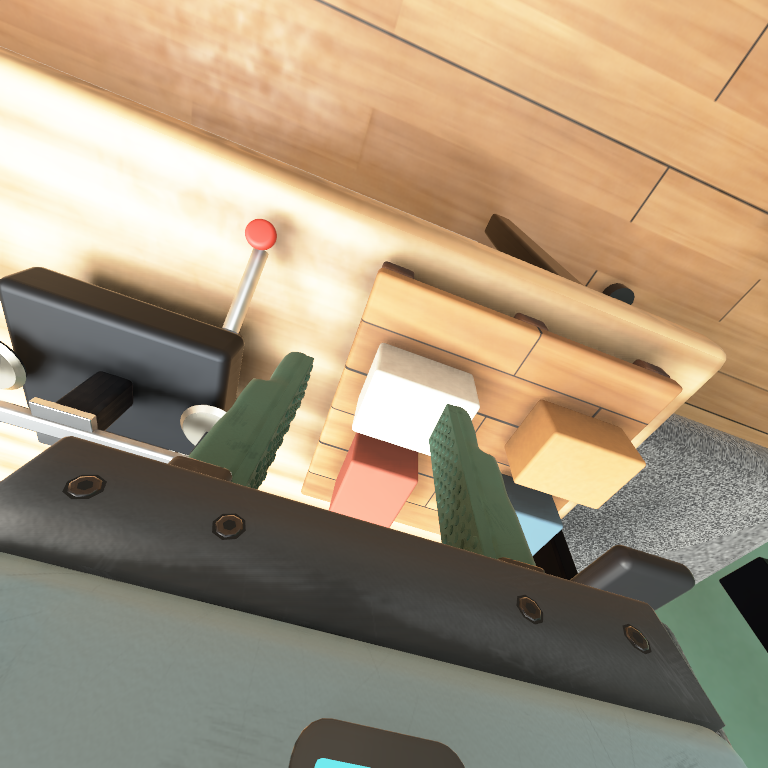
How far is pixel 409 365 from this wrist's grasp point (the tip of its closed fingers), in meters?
0.122

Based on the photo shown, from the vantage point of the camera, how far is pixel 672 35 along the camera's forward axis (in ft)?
2.429

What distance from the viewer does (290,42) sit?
2.596ft

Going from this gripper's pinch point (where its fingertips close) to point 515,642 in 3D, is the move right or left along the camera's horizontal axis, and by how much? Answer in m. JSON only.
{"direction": "right", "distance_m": 0.024}

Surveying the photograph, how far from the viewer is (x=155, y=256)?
0.306m

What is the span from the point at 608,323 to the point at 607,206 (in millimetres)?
812

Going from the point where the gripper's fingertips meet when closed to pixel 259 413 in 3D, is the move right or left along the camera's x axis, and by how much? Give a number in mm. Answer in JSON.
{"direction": "left", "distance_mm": 30}

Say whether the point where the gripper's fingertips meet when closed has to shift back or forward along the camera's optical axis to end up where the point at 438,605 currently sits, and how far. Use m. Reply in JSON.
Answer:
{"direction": "back", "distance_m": 0.097}

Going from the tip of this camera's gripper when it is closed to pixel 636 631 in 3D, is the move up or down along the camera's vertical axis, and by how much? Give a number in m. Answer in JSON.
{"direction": "down", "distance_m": 0.037}

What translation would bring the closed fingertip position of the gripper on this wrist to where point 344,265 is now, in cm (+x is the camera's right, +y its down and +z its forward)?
(-2.8, -10.3, 14.5)

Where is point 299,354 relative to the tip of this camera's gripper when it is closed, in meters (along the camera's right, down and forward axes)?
(-0.028, -0.018, -0.012)

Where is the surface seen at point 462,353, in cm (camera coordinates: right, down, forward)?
(6.2, -2.4, 28.8)

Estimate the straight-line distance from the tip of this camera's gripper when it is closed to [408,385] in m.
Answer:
0.104

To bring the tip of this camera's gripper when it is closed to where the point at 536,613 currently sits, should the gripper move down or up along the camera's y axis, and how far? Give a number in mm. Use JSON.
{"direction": "down", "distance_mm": 31}

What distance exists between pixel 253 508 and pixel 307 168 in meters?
1.042

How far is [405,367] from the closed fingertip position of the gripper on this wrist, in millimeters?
117

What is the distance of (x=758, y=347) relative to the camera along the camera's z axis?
1.088m

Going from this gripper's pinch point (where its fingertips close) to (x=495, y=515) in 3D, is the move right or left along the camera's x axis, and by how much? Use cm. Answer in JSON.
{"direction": "right", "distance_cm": 3.4}

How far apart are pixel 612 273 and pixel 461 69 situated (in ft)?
2.064

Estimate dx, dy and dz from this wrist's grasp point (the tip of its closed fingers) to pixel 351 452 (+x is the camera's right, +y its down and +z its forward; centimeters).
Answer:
(-2.4, 5.3, 16.8)
